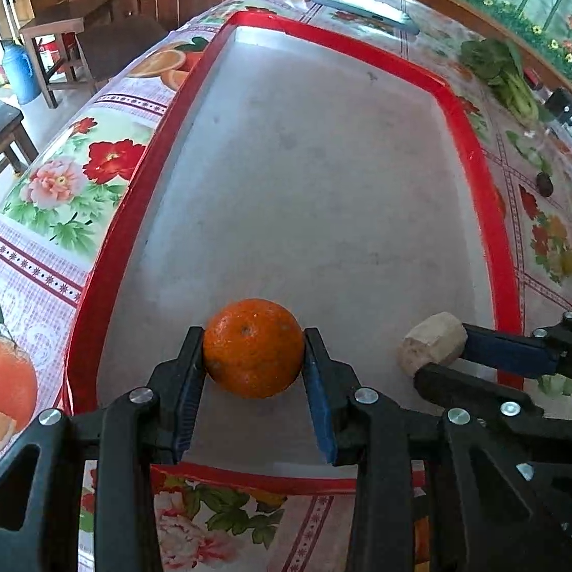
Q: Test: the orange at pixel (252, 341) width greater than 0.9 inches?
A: Yes.
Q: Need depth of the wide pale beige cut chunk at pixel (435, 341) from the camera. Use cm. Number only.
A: 11.7
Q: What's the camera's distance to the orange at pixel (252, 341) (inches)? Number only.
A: 3.9
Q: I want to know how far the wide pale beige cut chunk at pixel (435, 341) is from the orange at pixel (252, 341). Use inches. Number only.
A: 3.2
